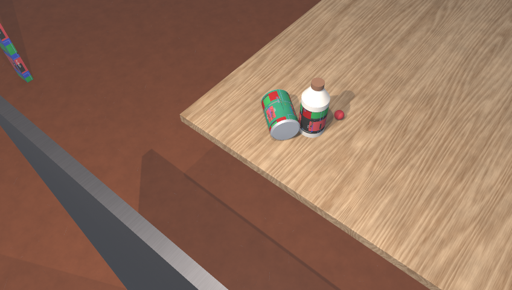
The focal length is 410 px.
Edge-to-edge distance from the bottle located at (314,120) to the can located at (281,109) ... 0.5 cm
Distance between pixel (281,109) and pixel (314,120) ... 8.4 cm
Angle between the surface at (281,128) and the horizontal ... 90 degrees
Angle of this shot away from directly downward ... 38 degrees
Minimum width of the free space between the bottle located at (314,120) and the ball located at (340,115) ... 3.3 cm
